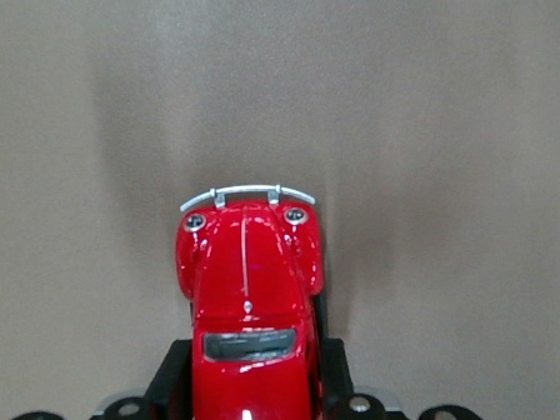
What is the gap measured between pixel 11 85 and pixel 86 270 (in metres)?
0.067

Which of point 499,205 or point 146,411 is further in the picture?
point 499,205

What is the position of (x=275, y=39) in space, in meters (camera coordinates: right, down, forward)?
(-0.001, -0.055, 0.154)

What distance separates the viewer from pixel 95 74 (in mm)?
158

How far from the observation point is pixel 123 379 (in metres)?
0.175

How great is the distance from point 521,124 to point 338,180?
0.063 m

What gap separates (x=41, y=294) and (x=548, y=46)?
0.189 m

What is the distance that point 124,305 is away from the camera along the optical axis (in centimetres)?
17.1

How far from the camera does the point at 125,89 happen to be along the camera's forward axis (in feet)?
0.519

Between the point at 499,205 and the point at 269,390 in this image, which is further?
the point at 499,205

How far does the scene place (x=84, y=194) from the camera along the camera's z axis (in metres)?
0.165

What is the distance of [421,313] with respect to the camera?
167 millimetres

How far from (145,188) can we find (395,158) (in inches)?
3.31

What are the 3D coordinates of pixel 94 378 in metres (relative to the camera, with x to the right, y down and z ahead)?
(-0.066, 0.059, 0.176)

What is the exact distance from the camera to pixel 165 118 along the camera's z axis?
15.9cm

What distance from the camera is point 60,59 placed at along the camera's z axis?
157 millimetres

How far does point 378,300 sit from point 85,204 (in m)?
0.105

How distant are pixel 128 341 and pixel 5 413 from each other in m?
0.054

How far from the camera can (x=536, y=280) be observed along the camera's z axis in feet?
0.537

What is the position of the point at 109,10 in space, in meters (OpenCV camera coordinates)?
(-0.055, -0.065, 0.154)

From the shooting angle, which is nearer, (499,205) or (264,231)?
(264,231)
